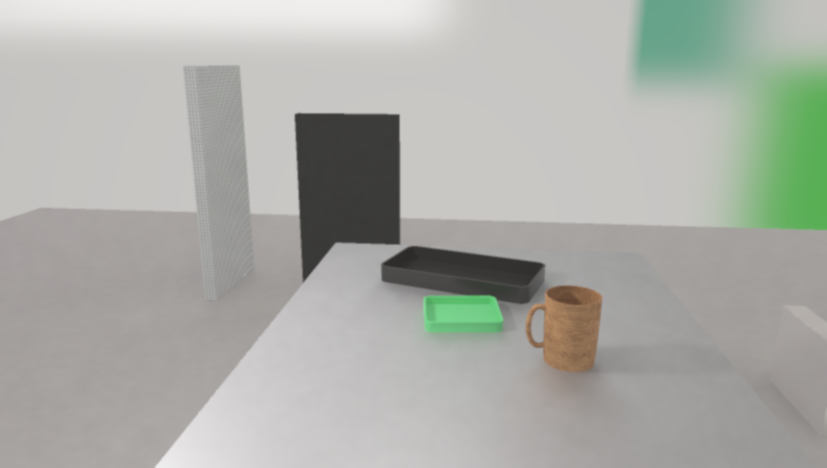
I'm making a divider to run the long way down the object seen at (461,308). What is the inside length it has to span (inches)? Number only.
5.9
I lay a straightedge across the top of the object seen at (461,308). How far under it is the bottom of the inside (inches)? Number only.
0.7
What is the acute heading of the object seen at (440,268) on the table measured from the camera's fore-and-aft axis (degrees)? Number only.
66
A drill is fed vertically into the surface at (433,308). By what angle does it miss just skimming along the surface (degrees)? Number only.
88
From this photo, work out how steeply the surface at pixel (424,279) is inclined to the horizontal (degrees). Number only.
90
